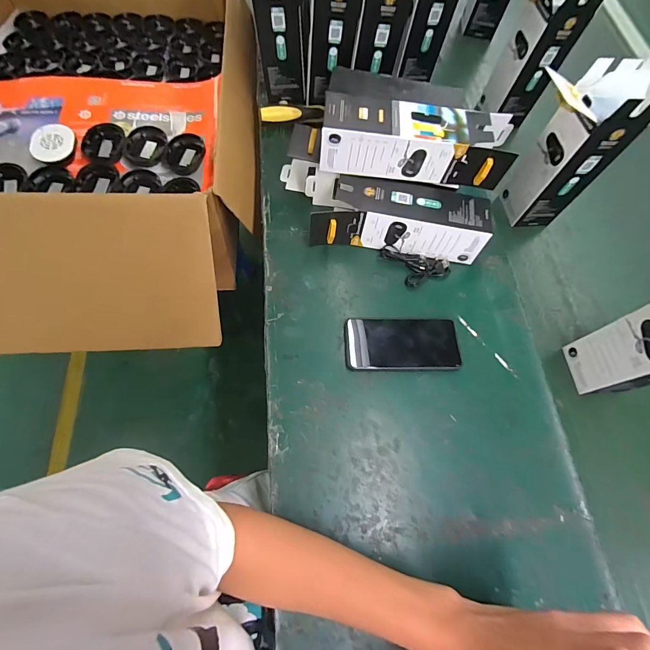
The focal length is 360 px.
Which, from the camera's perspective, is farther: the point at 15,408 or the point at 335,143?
the point at 15,408

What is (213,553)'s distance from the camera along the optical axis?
304mm

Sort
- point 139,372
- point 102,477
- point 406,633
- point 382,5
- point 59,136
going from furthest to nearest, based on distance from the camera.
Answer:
point 139,372 → point 59,136 → point 382,5 → point 406,633 → point 102,477

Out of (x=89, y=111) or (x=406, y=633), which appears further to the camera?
(x=89, y=111)

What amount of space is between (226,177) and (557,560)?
721 millimetres

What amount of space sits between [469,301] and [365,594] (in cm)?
41.3

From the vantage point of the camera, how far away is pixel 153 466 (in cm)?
32.0

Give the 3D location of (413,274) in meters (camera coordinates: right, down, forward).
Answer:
(0.140, -0.080, 0.563)

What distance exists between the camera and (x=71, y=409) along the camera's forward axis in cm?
110.3

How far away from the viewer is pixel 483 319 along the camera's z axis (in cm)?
54.8

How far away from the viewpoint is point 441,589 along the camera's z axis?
0.332 metres

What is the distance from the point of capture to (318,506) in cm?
44.0

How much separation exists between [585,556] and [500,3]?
1066mm

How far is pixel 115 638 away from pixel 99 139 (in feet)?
2.551

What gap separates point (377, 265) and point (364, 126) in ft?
0.648

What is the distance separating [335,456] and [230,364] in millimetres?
827

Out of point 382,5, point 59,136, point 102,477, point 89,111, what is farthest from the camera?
point 89,111

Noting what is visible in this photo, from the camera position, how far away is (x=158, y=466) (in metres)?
0.326

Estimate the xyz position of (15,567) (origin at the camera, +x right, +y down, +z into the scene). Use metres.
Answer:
(-0.123, 0.096, 0.141)

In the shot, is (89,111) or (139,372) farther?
(139,372)

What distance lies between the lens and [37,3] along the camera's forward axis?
34.58 inches

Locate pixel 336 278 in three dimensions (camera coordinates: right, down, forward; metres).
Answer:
(0.018, -0.072, 0.559)

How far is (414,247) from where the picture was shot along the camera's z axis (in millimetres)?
563
